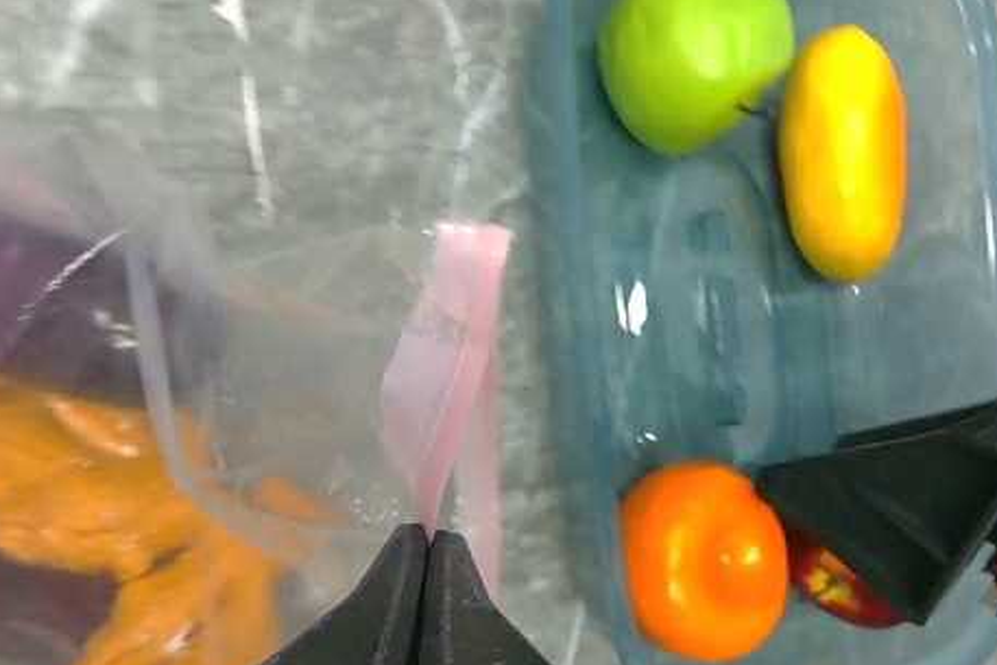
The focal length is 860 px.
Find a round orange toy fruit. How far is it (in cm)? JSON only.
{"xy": [701, 539], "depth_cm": 35.1}
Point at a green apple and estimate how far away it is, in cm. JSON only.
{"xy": [697, 40], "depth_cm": 33.1}
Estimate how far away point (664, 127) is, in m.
0.358
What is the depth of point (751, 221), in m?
0.433
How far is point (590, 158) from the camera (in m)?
0.393
